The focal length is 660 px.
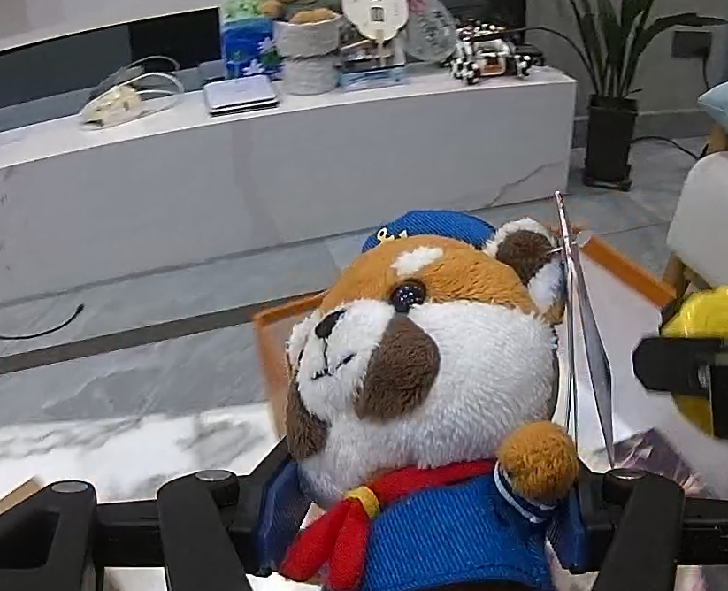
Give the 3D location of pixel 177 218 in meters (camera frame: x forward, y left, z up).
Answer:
(1.320, 0.384, 0.155)

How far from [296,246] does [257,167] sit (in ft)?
0.657

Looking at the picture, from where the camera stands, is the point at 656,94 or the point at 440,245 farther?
the point at 656,94

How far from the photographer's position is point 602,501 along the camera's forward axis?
0.103 m

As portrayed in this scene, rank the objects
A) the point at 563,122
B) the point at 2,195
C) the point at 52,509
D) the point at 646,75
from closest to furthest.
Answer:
the point at 52,509, the point at 2,195, the point at 563,122, the point at 646,75

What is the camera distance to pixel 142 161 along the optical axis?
1.236 metres

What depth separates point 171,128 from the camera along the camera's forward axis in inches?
48.37

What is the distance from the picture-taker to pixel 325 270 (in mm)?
1349

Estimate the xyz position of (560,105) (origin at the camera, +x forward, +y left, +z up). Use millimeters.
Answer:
(1455, -452, 444)

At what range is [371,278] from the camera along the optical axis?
12.4 centimetres

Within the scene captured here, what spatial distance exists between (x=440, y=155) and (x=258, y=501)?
137.8 centimetres

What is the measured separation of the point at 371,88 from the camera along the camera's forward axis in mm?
1378

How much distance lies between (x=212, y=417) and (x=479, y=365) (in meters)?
0.354

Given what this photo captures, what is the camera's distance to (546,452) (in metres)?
0.099

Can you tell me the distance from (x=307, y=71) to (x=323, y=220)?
323 millimetres

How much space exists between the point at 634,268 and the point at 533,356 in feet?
0.925

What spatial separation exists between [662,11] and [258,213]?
129.7cm

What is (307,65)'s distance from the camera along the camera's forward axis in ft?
4.395

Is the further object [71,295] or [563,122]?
[563,122]

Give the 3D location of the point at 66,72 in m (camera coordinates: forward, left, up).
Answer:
(1.356, 0.691, 0.505)

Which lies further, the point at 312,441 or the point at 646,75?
the point at 646,75

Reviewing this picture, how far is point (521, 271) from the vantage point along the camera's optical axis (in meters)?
0.126

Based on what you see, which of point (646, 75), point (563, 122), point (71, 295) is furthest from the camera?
point (646, 75)
